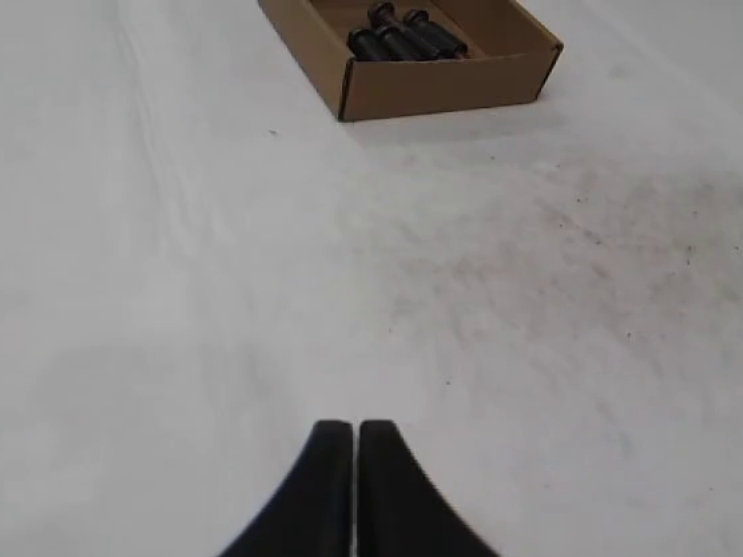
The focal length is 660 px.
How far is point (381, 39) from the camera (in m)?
0.437
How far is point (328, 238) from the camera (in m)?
0.315
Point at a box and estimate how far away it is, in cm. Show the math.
Pixel: (447, 83)
Edges: (297, 61), (556, 61)
Size in the image = 556 − 297 = 259 px
Actual size ≈ 16.4 cm
Distance = focal length × actual size ÷ size in the image = 660 × 16.4 ÷ 259 = 41.8 cm
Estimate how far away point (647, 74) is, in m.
0.510
